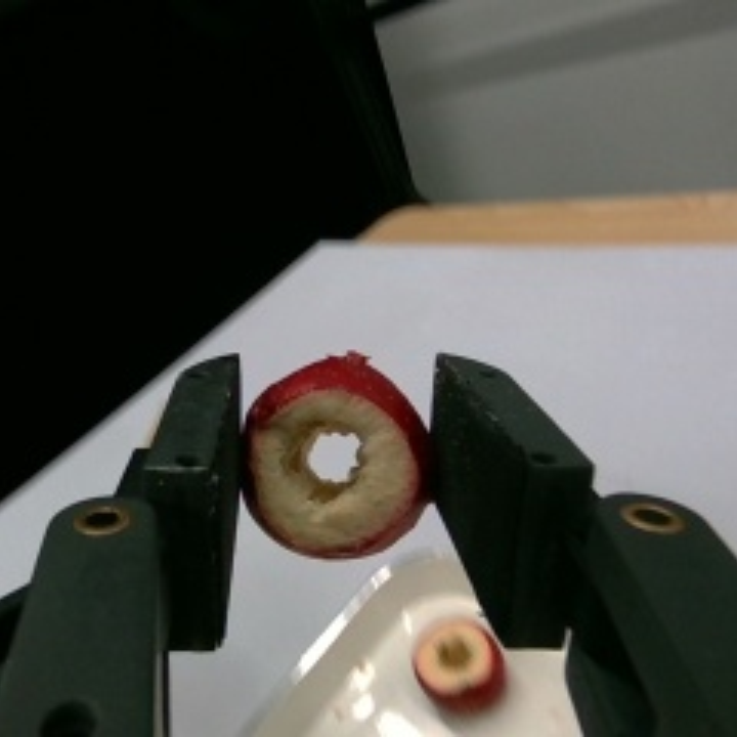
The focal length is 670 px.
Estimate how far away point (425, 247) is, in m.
0.54
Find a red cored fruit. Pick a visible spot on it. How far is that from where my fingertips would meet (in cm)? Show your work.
Where the fingertips would meet: pixel (334, 406), depth ≈ 11.2 cm
Red cored fruit: pixel (330, 517), depth ≈ 8.3 cm
Ahead = object depth - fingertip depth = 8.3 - 11.2 = -2.9 cm
Right of the fingertips ≈ -0.3 cm
Down from the fingertips ≈ 1.2 cm
Distance = √(ahead² + right² + down²) = √((-2.9)² + (-0.3)² + 1.2²) = 3.2 cm
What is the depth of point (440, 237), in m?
0.56
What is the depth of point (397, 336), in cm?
44.4
